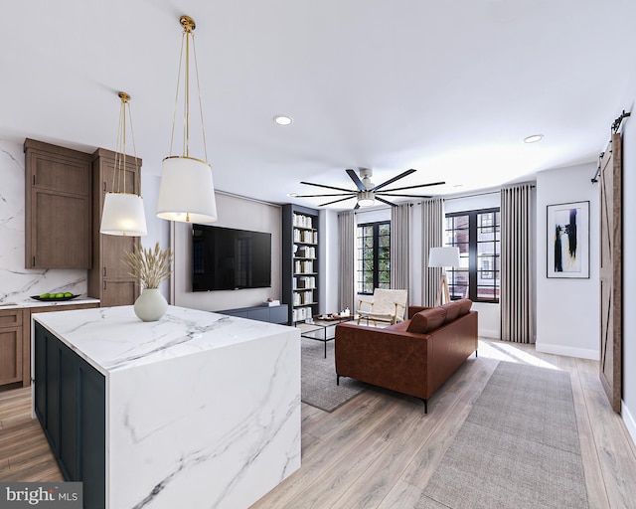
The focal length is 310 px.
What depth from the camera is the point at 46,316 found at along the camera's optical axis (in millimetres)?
2221

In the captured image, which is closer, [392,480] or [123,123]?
[392,480]

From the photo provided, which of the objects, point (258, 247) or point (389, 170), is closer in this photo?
point (389, 170)

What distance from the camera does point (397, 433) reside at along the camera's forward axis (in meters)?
2.29

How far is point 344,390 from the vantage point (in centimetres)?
307

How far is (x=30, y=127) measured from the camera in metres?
3.00

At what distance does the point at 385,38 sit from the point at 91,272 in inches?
156

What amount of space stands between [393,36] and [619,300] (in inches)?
110

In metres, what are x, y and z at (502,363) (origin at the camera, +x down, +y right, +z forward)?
(1.36, 2.30, 3.90)

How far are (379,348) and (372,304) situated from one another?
288 cm

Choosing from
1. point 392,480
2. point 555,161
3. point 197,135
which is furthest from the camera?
point 555,161

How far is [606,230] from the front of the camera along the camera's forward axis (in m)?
2.98

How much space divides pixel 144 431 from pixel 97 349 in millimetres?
450

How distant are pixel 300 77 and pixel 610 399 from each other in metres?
3.73

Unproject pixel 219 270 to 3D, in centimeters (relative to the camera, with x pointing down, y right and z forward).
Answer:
(28, -167, 526)

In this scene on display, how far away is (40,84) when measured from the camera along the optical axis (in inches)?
89.4

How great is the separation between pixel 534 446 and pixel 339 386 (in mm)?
1628

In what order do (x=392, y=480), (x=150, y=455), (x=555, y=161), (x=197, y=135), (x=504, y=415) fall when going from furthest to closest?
(x=555, y=161)
(x=197, y=135)
(x=504, y=415)
(x=392, y=480)
(x=150, y=455)

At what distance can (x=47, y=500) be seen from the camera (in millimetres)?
1522

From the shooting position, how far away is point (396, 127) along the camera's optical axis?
2951 mm

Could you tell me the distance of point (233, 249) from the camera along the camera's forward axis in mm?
5477

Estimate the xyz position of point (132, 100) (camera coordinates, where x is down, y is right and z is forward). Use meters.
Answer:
(-1.23, -1.48, 2.49)

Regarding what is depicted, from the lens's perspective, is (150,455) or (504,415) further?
(504,415)
